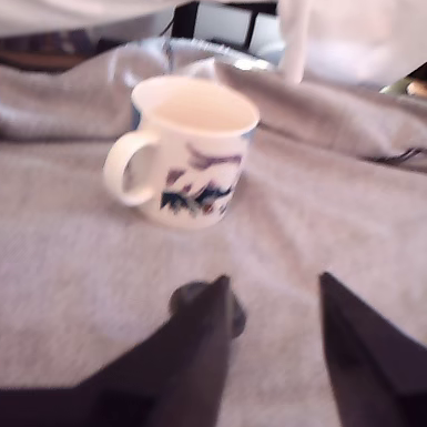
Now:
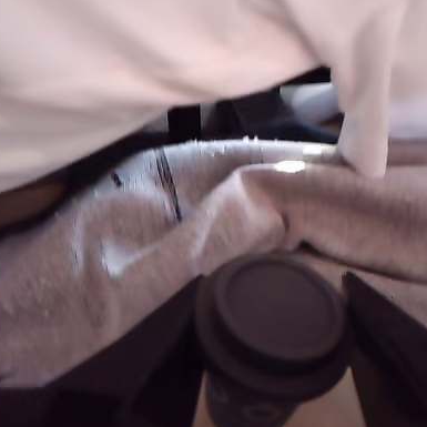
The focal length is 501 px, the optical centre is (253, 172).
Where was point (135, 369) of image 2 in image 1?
on the gripper
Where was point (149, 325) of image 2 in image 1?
on the gripper
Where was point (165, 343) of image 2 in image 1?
on the gripper
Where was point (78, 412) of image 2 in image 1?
on the gripper
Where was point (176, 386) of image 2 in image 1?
on the gripper
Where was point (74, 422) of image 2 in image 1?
on the gripper
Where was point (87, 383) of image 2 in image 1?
on the gripper
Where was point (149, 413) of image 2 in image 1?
on the gripper
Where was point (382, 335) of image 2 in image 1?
on the gripper
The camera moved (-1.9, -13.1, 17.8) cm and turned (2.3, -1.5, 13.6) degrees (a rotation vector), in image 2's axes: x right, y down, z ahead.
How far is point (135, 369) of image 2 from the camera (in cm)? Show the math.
Same point in image 1: it moves with the camera, so can't triangulate
Estimated depth: about 8.5 cm
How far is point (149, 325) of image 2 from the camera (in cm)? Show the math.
Same point in image 1: it moves with the camera, so can't triangulate
Estimated depth: about 10.2 cm
